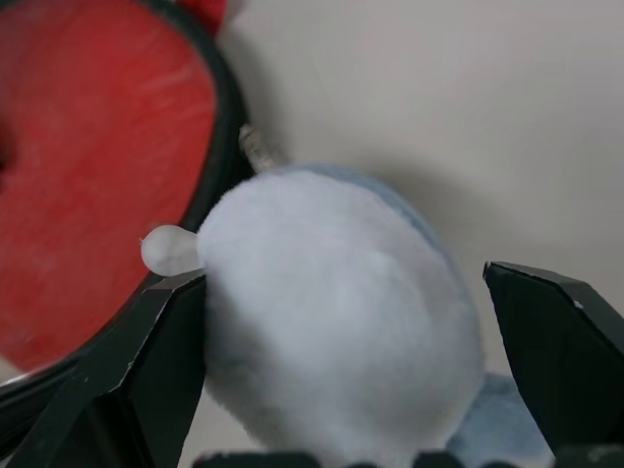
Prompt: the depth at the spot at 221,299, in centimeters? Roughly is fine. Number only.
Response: 9

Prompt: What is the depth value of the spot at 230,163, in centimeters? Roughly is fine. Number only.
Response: 14

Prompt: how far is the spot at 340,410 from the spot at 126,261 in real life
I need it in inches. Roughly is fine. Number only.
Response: 4

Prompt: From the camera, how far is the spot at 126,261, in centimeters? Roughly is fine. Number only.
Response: 14

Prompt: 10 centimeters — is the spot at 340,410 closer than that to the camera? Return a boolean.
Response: True

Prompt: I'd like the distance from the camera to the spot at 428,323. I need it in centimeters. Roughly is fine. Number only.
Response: 8

